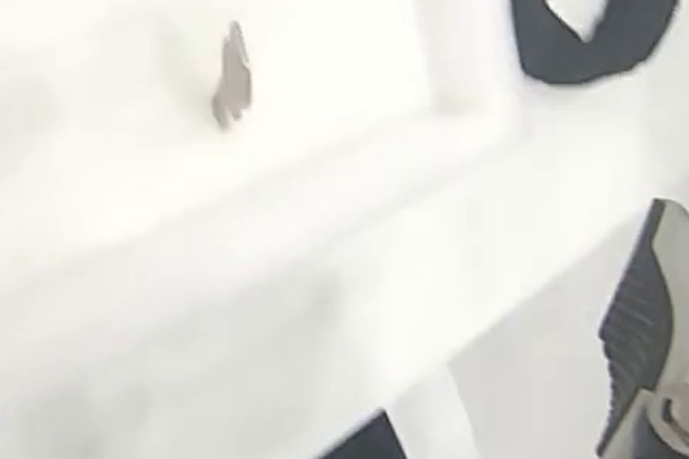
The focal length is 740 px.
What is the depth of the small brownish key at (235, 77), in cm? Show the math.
True size ≈ 3.7 cm
Endpoints: (226, 131), (244, 30)
Size in the image = √((244 - 226)² + (131 - 30)²) = 103 px
Distance = focal length · true size / size in the image = 740 · 3.7 / 103 = 26.6 cm
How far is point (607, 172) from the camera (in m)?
0.431
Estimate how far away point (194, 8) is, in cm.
25.7
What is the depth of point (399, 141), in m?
0.312
